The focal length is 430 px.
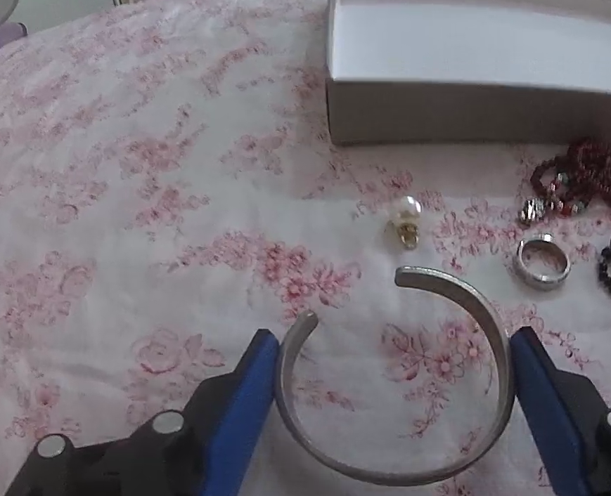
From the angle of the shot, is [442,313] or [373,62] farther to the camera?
[373,62]

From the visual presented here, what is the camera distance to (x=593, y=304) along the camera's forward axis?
0.129m

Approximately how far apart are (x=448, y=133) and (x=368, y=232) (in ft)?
0.206

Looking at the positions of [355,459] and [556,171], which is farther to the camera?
[556,171]

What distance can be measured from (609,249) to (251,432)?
0.467 ft

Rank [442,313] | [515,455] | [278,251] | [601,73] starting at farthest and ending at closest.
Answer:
[601,73]
[278,251]
[442,313]
[515,455]

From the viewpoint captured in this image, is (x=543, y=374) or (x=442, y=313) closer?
(x=543, y=374)

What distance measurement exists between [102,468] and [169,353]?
69 mm

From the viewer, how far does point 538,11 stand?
0.278 metres

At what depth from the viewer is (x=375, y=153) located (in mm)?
188

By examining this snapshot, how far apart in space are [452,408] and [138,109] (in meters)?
0.229

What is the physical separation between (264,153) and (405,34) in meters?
0.142

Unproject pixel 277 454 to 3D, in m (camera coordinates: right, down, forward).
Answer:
(-0.010, 0.060, 0.116)

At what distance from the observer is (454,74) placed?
0.223 meters

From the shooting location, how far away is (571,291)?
13.3cm

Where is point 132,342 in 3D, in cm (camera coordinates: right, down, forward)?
(-6.3, 3.3, 14.4)

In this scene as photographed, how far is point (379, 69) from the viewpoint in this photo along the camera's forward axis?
0.757 feet

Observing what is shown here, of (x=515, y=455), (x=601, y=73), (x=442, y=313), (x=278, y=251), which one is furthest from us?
(x=601, y=73)

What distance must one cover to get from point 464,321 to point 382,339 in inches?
1.10

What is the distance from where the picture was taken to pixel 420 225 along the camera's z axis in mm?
161

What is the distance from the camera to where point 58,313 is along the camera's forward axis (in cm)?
15.5

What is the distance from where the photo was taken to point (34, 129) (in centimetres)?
24.7

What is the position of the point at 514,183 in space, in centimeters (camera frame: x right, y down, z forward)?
(8.9, -2.8, 16.8)
